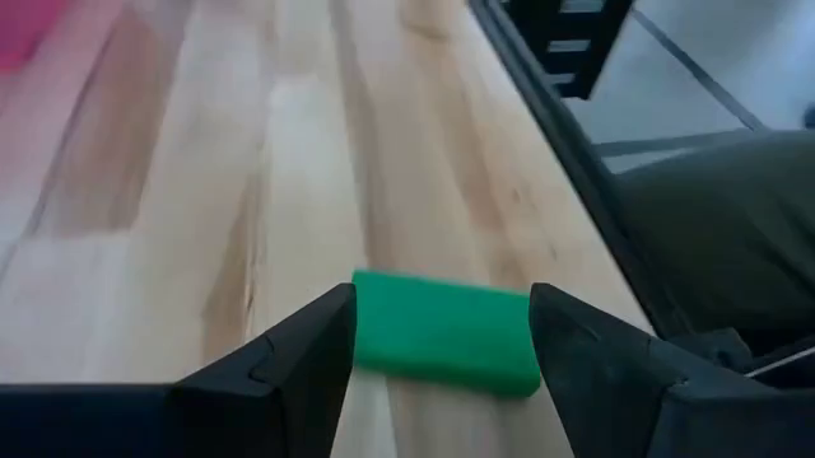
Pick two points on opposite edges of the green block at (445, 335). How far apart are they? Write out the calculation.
True size ≈ 3.1 cm
Edges: (438, 382), (453, 284)
Size in the image = √((453 - 438)² + (382 - 284)²) = 99 px
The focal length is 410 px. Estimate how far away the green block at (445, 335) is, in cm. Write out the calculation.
Distance from the camera = focal length × true size / size in the image = 410 × 3.1 / 99 = 12.8 cm
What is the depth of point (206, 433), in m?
0.04
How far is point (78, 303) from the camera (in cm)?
14.1
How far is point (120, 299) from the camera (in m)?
0.14
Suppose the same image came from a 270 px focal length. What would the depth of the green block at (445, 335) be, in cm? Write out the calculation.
Distance from the camera = focal length × true size / size in the image = 270 × 3.1 / 99 = 8.5 cm
